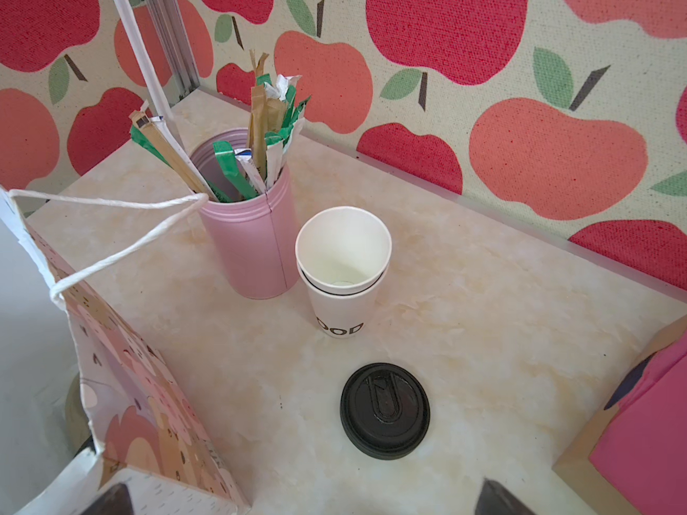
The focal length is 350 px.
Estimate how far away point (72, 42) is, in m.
0.567
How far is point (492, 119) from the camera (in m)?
0.440
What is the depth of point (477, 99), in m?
0.436
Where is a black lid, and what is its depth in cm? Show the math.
Location: (383, 401)
Edge pixels: (340, 411), (429, 411)
Size in pixels = 429 - 340 = 89 px
Physical size ≈ 8.6 cm
Depth = focal length · physical size / size in pixels = 350 · 8.6 / 89 = 33.8 cm
